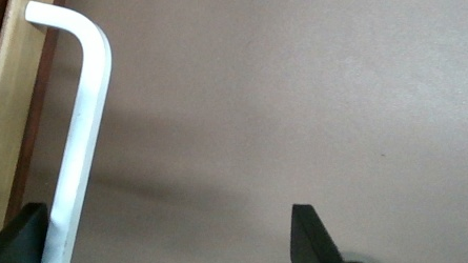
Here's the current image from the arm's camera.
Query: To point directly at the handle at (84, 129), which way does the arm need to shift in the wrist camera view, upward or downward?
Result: up
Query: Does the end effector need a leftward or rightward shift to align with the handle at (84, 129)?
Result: left
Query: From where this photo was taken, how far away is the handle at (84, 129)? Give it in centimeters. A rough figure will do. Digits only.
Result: 14
